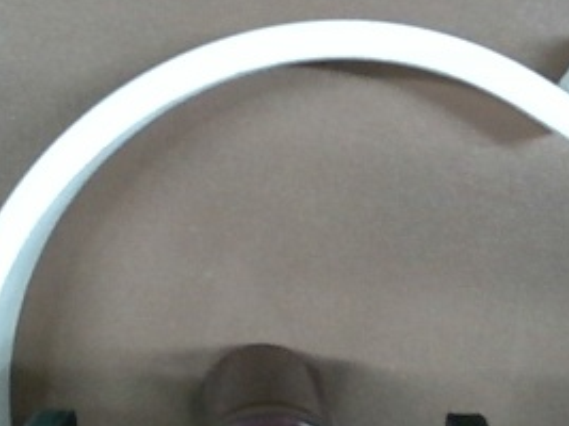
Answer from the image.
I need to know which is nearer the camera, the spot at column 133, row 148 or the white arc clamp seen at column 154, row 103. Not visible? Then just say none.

the white arc clamp seen at column 154, row 103

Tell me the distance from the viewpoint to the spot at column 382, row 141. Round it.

0.18 m

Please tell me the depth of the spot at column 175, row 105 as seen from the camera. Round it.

0.18 m

